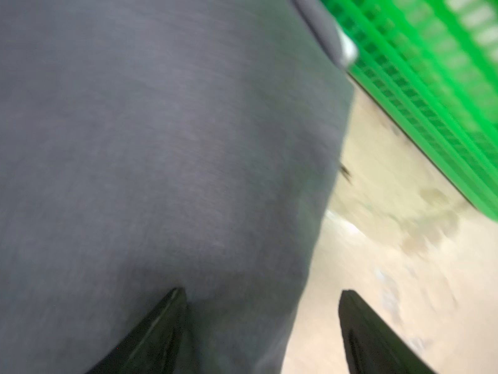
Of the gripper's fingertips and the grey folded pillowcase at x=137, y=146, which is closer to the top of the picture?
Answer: The grey folded pillowcase at x=137, y=146
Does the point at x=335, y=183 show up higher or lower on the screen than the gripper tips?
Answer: Higher
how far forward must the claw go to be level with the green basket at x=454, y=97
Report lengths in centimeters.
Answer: 3.5 cm
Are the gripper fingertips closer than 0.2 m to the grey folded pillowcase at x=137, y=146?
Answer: Yes
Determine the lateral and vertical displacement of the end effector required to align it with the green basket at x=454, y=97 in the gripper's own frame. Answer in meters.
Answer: Right: 0.082 m, then up: 0.078 m
